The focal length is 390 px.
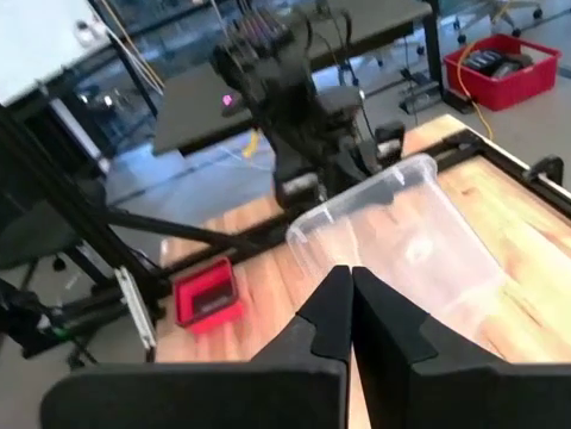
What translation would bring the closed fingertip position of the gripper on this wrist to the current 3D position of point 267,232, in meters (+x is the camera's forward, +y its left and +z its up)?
(0.707, 0.056, -0.020)

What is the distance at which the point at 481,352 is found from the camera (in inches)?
2.32

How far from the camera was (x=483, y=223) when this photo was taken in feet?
2.105

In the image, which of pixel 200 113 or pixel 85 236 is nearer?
pixel 85 236

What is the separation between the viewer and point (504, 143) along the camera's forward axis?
203.5 cm

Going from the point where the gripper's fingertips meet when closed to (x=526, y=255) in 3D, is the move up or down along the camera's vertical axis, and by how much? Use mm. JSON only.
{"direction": "down", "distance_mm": 44}

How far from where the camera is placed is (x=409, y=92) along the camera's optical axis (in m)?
2.727

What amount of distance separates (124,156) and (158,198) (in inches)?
40.77

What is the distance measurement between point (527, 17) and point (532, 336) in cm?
361.7

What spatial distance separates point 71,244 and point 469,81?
2.380m

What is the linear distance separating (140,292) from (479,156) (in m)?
0.733

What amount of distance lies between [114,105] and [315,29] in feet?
8.923

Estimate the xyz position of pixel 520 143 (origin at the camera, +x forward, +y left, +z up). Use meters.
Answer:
(1.991, -1.277, 0.385)

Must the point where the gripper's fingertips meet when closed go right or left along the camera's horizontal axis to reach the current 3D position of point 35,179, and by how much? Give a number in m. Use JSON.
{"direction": "left", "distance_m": 0.395}

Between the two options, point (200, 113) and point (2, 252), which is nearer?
point (200, 113)

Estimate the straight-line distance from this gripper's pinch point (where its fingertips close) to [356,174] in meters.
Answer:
0.331

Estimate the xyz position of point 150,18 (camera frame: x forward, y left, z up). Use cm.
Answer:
(316.0, 107.6, 156.9)

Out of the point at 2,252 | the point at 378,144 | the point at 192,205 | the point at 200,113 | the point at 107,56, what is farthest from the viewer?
the point at 107,56

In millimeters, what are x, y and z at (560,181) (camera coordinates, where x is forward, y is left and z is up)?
(661, -502, 60)

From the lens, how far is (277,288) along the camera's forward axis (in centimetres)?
70.5

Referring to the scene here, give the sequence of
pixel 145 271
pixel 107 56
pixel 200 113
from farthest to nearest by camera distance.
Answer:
pixel 107 56 > pixel 200 113 > pixel 145 271

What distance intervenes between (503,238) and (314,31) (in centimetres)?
75.3

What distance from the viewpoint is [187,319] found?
0.664m

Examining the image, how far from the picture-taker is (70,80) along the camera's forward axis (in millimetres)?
2818

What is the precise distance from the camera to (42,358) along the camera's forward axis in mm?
2011

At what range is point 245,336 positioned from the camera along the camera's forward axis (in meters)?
0.651

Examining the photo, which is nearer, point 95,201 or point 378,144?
point 378,144
